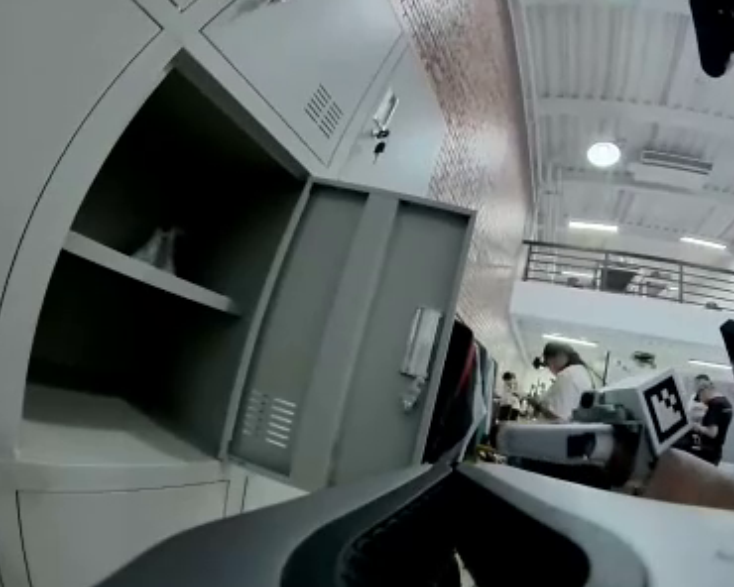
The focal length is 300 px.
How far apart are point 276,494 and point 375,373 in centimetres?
28.7

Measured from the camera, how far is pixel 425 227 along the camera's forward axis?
413 millimetres

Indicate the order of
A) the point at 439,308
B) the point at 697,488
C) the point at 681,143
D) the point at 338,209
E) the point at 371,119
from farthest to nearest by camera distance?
the point at 681,143 → the point at 371,119 → the point at 338,209 → the point at 439,308 → the point at 697,488

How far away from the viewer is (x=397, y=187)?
2.147 feet

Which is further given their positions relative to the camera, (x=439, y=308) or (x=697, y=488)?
(x=439, y=308)

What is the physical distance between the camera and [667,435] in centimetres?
14.8

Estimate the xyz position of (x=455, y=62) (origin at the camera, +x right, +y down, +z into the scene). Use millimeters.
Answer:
(513, -1611, 1758)

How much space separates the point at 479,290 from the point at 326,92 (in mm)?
2748

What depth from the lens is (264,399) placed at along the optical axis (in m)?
0.397

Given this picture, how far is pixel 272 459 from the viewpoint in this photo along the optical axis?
1.208ft

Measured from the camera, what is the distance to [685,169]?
10.309ft

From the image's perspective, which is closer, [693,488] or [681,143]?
[693,488]

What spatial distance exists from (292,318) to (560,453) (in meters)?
0.357

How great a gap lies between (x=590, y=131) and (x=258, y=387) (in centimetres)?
596.0

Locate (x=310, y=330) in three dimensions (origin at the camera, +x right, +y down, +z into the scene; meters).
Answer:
(-0.076, 0.048, 0.405)

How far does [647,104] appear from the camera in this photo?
2924 millimetres

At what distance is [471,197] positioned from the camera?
2340 millimetres

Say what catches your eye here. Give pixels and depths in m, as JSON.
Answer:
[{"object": "door", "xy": [375, 336], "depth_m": 0.384}]
